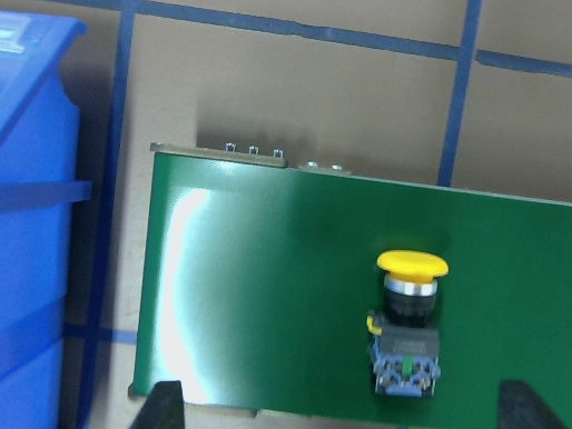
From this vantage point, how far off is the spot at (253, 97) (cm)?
About 36.9 centimetres
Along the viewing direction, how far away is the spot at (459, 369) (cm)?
About 31.2 centimetres
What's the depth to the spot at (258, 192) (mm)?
About 306 millimetres
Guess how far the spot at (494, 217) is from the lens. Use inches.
About 11.9 inches
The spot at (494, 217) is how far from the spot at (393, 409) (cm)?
About 13.2 centimetres
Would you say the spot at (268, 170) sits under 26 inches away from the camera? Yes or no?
Yes
